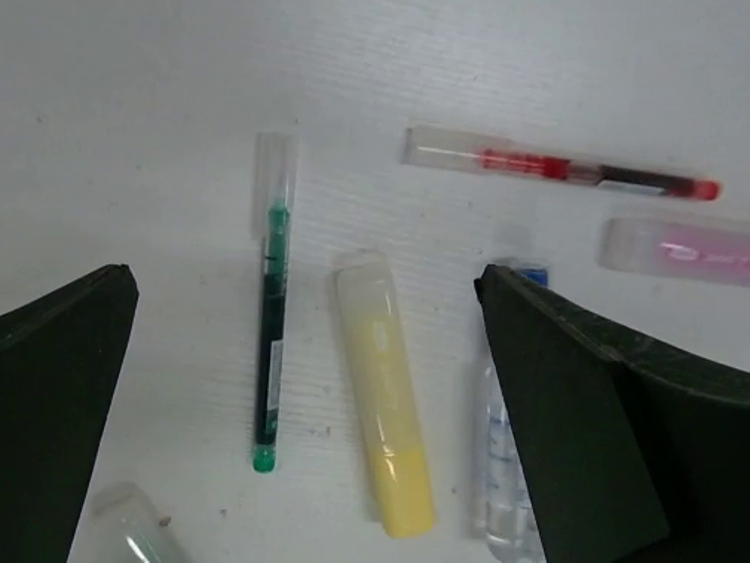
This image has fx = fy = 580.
Operator: Is the pink highlighter at (726, 251) left or right of the robot hand?
Robot: right
Operator: Would the tool's pointing direction hit within 4.8 cm of the dark green pen at (276, 147)? Return a boolean.
Robot: true
Operator: How much further along its pointing direction must the tool tip go to reach the level of the dark green pen at (276, 147) (centimetres)? Number only.
Robot: 8
Operator: What is the forward (approach-axis) distance from the jaw tips to the pink highlighter at (726, 251) (centimetres)? Number only.
Robot: 7
